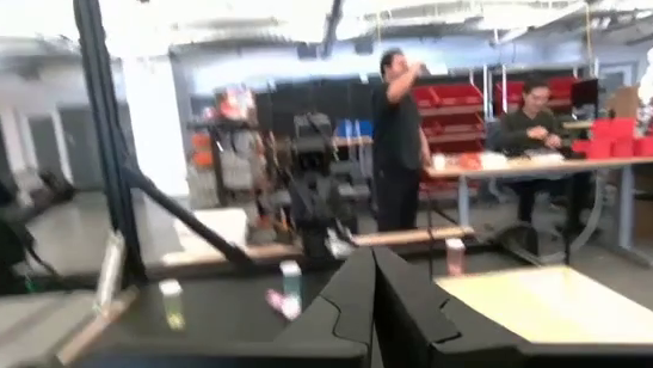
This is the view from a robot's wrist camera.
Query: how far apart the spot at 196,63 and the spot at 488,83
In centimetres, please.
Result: Going straight from the spot at 196,63 to the spot at 488,83 covers 340.6 cm.
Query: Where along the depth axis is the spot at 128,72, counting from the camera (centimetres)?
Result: The depth of the spot at 128,72 is 442.7 cm.
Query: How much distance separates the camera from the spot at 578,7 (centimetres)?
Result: In camera coordinates, the spot at 578,7 has a depth of 449.5 cm.
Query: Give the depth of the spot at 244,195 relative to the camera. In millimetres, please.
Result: The z-distance from the camera to the spot at 244,195 is 3003 mm.
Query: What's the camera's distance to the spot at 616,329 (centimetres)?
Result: The spot at 616,329 appears at a camera distance of 38.1 cm.
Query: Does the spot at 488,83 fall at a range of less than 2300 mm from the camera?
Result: no
